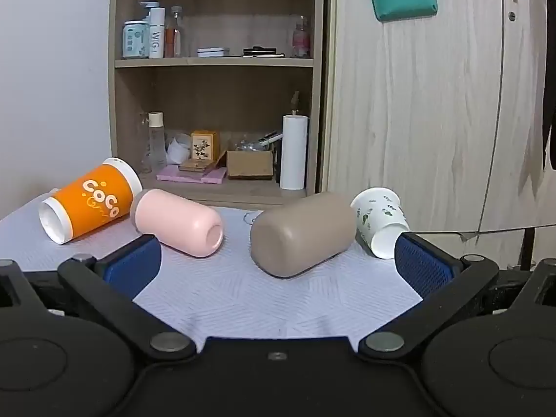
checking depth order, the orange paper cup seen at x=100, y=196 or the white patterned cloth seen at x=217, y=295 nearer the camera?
the white patterned cloth
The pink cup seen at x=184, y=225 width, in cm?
around 5.9 centimeters
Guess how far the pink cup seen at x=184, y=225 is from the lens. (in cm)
around 39.9 centimeters
